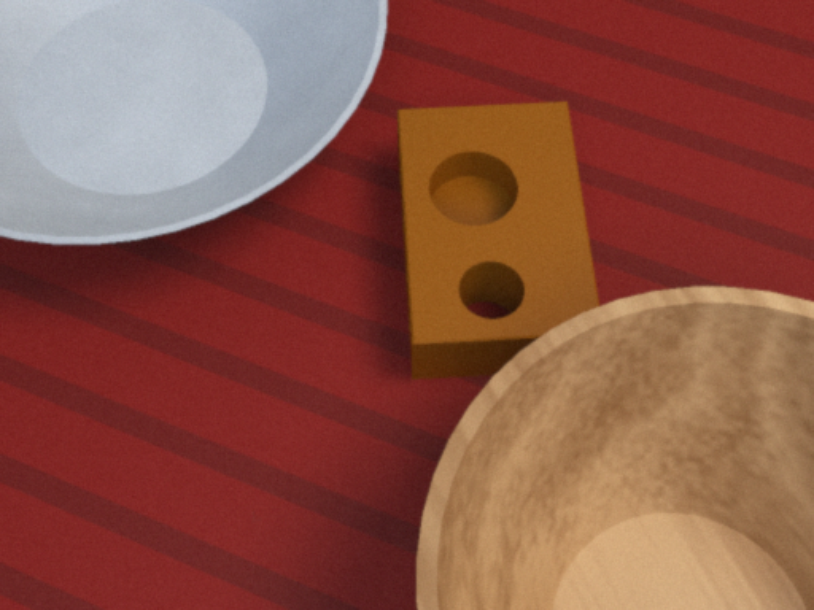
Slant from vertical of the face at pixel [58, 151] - 90 deg
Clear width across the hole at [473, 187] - 0.9 inches
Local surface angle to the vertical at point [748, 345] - 21 deg
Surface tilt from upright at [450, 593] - 19 deg
